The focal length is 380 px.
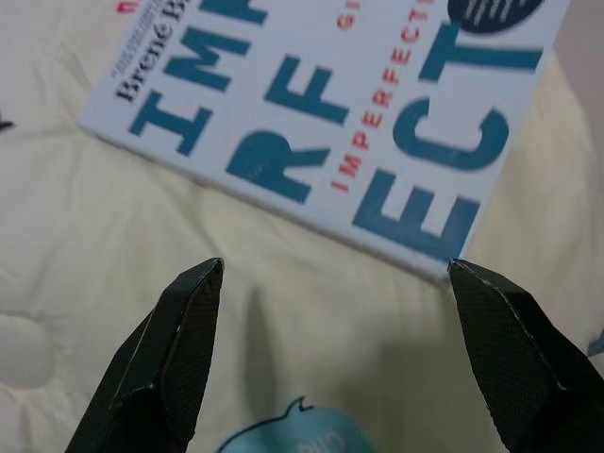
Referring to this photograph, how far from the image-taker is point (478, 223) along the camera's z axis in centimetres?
14.3

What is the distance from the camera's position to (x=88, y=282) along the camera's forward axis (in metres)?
0.163

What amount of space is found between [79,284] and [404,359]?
0.141 metres

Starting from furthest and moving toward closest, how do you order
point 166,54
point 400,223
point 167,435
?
1. point 166,54
2. point 400,223
3. point 167,435

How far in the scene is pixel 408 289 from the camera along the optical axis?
16.2 cm

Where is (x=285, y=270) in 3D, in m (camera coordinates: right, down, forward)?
(-0.007, 0.018, 0.164)

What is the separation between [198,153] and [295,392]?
115 millimetres

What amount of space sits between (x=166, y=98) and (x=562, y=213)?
191 millimetres

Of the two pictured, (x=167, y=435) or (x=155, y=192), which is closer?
(x=167, y=435)

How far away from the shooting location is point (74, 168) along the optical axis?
18.3 centimetres

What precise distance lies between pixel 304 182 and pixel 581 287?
0.418ft

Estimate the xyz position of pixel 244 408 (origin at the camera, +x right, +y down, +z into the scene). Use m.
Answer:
(-0.025, 0.078, 0.166)

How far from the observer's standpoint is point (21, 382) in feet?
0.540

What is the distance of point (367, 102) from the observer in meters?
0.163

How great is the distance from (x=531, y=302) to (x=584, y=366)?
0.017 m

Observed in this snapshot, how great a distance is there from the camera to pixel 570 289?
16.6cm

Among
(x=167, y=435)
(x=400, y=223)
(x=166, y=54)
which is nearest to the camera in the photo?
(x=167, y=435)

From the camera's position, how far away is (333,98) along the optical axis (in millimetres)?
168

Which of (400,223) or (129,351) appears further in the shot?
(400,223)

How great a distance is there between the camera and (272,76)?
17.8 centimetres

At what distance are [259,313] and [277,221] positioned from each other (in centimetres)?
4.0

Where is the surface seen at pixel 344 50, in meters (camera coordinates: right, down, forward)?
(0.019, -0.079, 0.172)
